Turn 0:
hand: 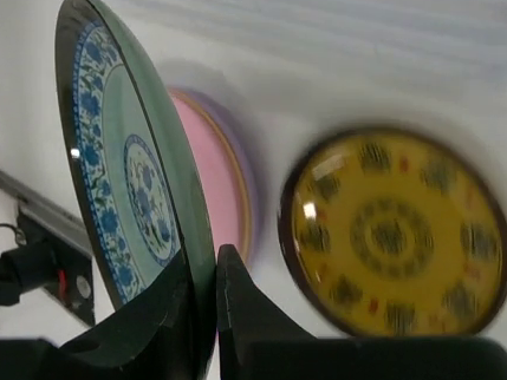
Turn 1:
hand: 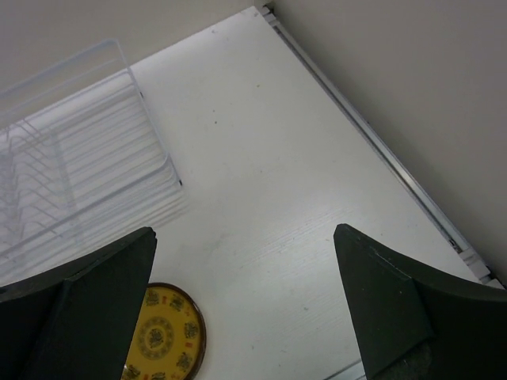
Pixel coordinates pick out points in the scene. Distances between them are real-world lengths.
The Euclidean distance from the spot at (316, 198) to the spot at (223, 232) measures 15.5 cm.
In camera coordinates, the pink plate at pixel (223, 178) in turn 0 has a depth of 34.0 cm.
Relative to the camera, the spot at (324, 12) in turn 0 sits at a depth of 29.8 cm.
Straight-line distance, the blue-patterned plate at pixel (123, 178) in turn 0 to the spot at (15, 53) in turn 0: 47.7 cm.
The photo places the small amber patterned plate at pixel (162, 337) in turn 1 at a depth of 42.8 cm.
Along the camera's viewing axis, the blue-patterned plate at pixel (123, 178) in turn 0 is 20.4 cm out.
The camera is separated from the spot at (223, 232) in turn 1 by 49.3 cm.
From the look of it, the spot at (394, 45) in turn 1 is 43.1 cm from the camera.
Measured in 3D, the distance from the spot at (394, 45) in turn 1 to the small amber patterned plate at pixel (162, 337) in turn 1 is 51.6 cm.
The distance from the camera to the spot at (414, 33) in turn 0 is 26.7 cm.
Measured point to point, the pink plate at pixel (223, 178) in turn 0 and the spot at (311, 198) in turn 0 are 6.5 cm apart.
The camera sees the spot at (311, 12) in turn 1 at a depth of 58.8 cm.
